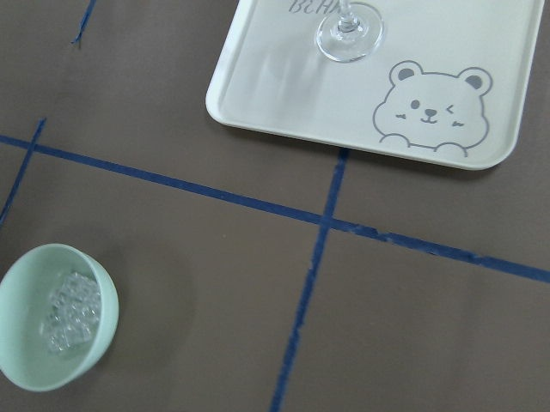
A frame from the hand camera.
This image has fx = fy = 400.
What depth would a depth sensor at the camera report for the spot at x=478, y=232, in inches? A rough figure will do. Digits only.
13

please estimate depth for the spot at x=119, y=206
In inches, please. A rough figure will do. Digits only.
18

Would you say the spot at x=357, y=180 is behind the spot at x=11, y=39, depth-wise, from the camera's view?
no

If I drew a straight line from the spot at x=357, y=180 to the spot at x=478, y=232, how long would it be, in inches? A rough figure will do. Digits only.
5

